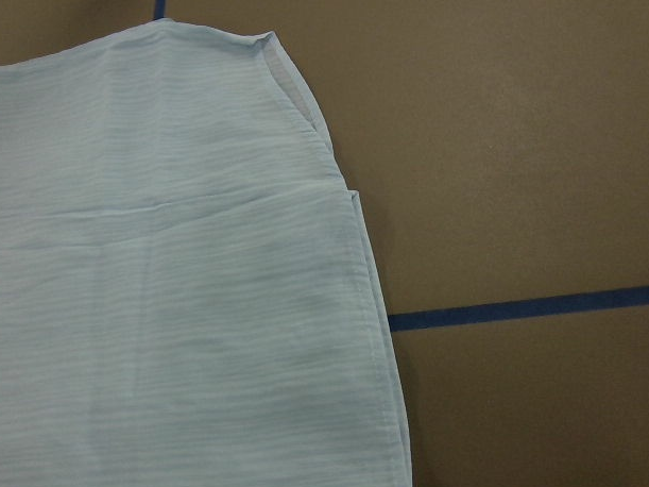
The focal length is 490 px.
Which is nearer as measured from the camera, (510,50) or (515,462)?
(515,462)

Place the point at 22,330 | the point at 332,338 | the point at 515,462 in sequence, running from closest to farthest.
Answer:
the point at 515,462 → the point at 332,338 → the point at 22,330

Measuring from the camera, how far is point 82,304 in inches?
12.82

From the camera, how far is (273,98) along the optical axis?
36.0 centimetres

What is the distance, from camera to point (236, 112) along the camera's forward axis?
14.27 inches

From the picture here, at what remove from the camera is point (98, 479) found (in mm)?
282

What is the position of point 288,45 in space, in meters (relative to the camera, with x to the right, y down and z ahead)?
(-0.028, -0.151, 0.375)

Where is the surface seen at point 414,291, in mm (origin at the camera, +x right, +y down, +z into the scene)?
(52, 28, 283)

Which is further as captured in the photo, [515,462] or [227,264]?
[227,264]

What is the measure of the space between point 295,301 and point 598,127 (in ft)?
0.69

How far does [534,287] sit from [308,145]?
0.558 ft

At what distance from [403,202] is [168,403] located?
0.18 m

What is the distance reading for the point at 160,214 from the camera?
34.2 cm

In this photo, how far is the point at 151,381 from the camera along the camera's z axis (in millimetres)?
294

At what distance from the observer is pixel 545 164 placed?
29.6 centimetres

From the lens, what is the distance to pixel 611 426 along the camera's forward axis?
0.24 metres

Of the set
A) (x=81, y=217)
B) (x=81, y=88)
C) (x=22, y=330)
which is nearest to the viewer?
(x=22, y=330)

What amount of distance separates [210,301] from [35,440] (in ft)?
0.44

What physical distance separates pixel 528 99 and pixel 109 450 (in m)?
0.33

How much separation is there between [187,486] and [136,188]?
7.99 inches

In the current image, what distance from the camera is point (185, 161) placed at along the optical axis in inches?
14.03

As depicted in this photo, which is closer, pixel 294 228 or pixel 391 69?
pixel 294 228

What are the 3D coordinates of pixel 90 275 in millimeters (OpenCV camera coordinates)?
(-158, 22, 333)
